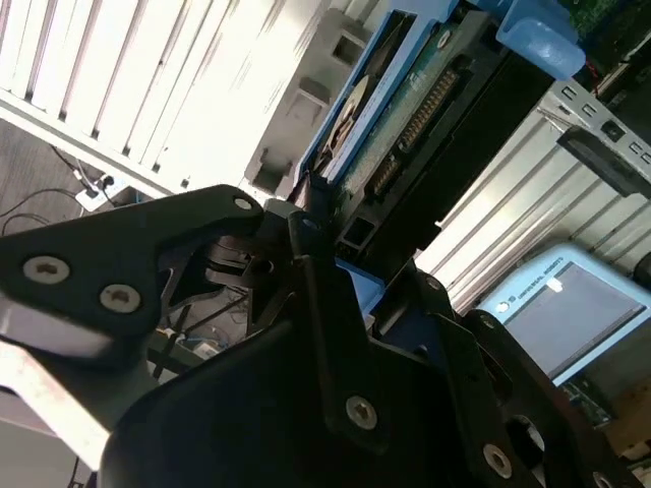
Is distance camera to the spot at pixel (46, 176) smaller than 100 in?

Yes.

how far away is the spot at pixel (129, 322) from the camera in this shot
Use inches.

2.6 in.

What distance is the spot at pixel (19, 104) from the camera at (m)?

0.474 m.

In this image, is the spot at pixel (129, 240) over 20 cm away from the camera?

No.

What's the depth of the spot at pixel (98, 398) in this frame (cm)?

6.1 cm.

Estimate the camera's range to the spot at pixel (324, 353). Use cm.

7.2 cm.

